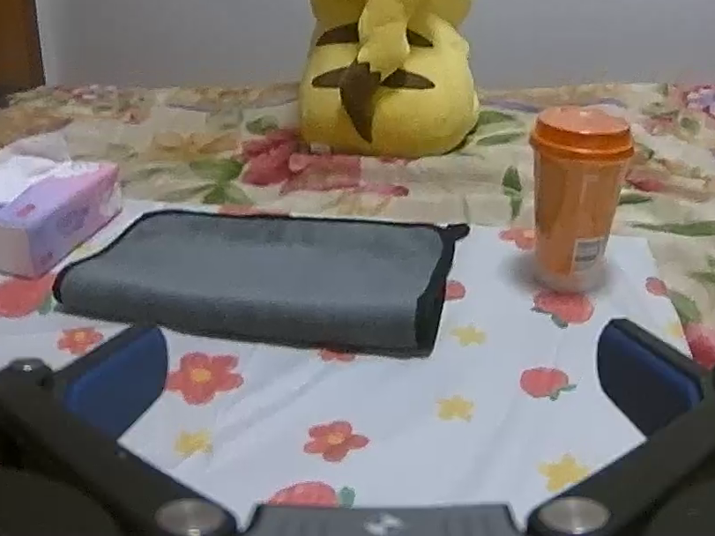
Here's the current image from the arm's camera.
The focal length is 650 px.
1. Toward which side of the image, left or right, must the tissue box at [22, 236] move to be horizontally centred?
right
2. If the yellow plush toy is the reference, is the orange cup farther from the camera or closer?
closer
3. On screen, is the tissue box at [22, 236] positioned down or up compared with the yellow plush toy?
down
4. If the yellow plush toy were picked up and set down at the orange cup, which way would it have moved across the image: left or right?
right
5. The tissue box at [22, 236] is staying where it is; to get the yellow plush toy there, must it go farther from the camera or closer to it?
closer
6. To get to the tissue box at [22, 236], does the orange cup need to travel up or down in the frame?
down
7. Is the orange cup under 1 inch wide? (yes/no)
no
